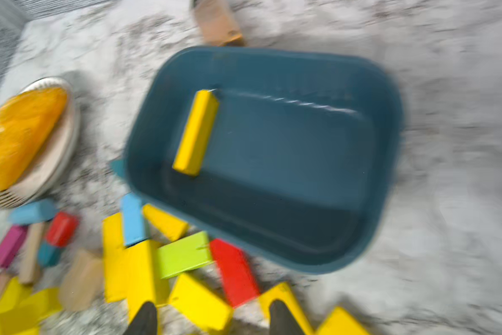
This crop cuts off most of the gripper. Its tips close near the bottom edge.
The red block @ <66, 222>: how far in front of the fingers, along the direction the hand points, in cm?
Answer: Approximately 23.6 centimetres.
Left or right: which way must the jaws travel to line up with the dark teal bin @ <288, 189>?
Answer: Looks like right.
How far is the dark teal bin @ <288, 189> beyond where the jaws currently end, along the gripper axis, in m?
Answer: 0.178 metres.
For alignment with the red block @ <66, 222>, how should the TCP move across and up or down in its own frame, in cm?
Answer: Move 19.4 centimetres to the left and 15.1 centimetres down.
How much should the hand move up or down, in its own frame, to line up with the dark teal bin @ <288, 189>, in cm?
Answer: Shift 6.4 centimetres down.
